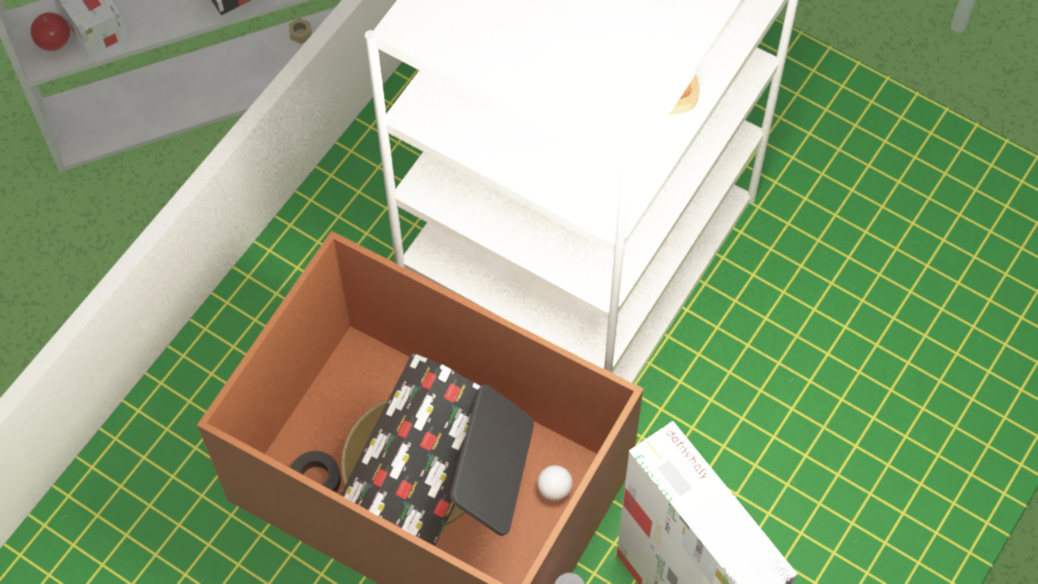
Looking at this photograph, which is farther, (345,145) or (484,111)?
(345,145)

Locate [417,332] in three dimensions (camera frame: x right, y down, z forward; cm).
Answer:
(-11.5, 4.5, 212.6)

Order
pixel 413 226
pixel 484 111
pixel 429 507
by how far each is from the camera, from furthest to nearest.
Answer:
pixel 413 226, pixel 429 507, pixel 484 111

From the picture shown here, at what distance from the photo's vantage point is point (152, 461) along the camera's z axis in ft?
7.05

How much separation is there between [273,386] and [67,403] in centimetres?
22.6

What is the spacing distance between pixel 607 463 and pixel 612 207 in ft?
1.03

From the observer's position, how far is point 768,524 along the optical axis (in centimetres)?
211.2

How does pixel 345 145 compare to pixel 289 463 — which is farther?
pixel 345 145

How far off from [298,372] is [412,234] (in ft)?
0.83

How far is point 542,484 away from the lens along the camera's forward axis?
209.7 centimetres

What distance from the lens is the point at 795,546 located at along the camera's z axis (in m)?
2.10

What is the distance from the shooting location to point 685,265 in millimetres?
2242

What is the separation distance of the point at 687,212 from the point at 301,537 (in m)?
0.56

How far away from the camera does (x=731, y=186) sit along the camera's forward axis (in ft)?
7.00

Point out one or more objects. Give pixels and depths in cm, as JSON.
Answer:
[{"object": "phone", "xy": [492, 461], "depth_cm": 194.7}]

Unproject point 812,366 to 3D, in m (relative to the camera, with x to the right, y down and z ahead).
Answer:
(0.342, 0.087, 2.199)

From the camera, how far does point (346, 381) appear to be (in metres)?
2.19

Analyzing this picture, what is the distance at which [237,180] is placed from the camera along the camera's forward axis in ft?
7.05
